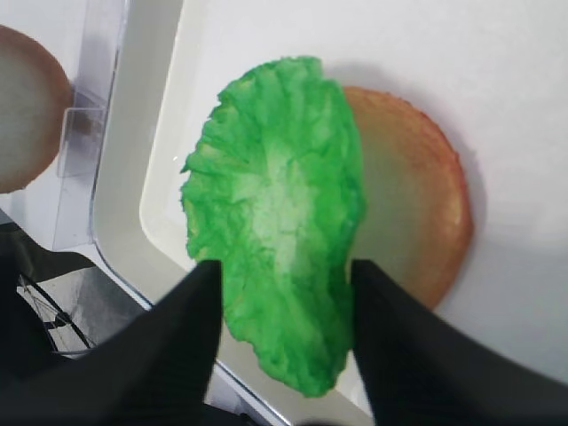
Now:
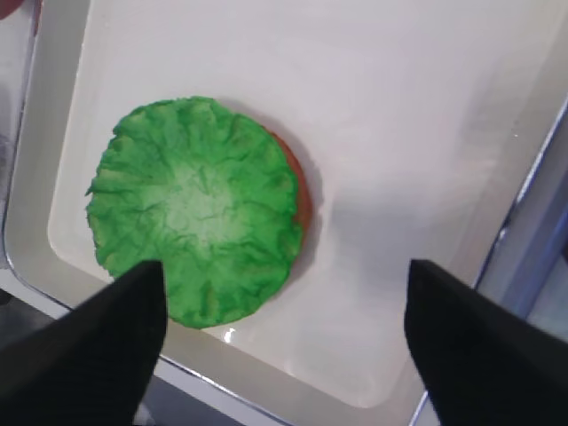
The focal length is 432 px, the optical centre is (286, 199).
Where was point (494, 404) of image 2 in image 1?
on the gripper
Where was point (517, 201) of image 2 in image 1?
out of view
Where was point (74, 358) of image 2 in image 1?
on the gripper
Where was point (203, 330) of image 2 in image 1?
hidden
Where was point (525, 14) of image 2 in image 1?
out of view
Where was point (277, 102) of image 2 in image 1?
[433, 68]
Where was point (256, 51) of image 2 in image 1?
out of view
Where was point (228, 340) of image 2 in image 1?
hidden
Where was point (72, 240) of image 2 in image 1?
[162, 223]
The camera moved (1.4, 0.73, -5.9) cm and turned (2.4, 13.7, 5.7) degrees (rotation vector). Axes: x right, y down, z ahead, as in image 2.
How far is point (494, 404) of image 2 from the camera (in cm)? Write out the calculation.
In image 1: it moves with the camera, so can't triangulate
Depth by eye ≈ 7.6 cm
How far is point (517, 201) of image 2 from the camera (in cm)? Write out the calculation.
In image 1: out of view, so can't triangulate
Depth by eye ≈ 18.1 cm
